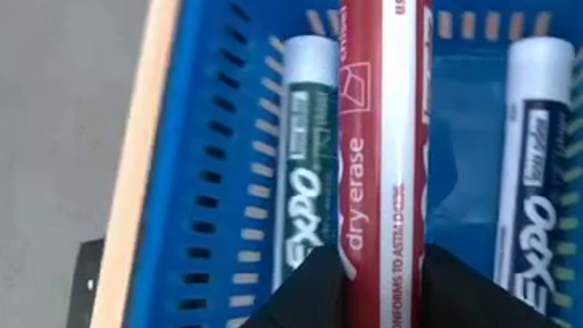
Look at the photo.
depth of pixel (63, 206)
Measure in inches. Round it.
About 46 in.

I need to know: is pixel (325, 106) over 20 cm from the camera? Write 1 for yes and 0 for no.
0

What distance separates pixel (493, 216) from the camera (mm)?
The depth is 151 mm.

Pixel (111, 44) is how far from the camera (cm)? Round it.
Depth: 121 cm.

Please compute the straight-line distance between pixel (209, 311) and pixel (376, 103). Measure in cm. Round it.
approx 9 cm

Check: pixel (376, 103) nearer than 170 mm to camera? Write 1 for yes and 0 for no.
1

